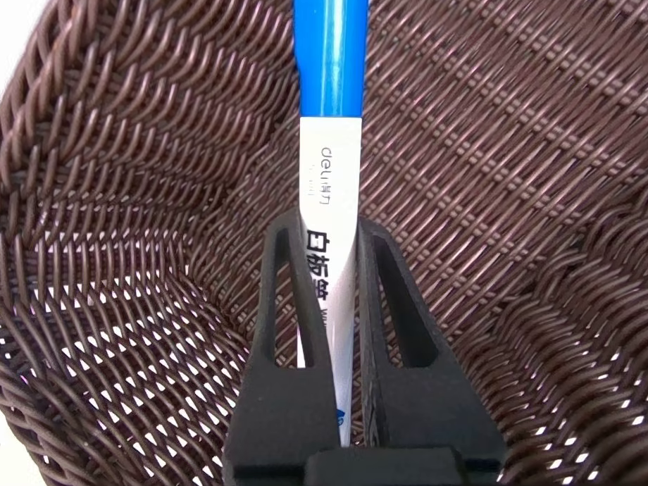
> Next, the distance between the spot at (x=425, y=104) and the whiteboard marker at (x=330, y=129). Use cm.
9.5
> Report the depth value at the spot at (x=19, y=91). Use cm.
13.4
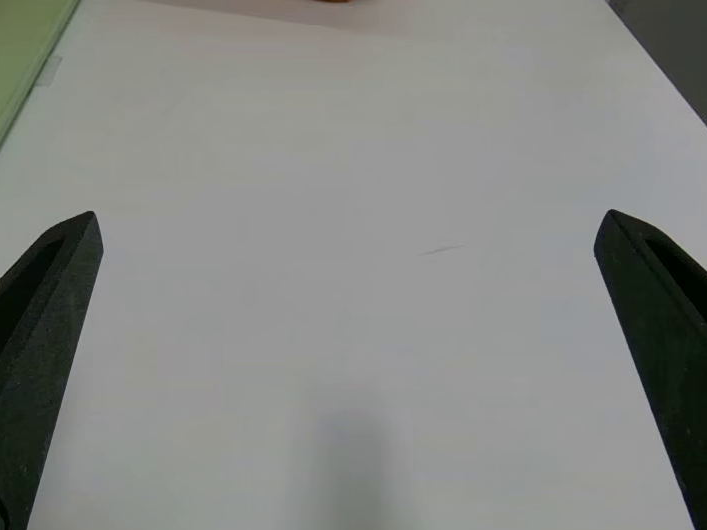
> Next, the distance between the spot at (x=579, y=412) and the spot at (x=94, y=376). Use cm.
17.0
> Report the depth value at the spot at (x=94, y=376). Use cm.
20.5
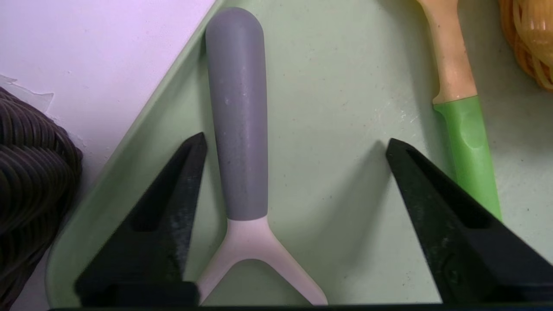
> Next, the distance between the spot at (x=469, y=131) and the grey handle at (x=237, y=121). Use cm.
9.8
> Report the depth value at the spot at (x=479, y=287). Use cm.
6.6
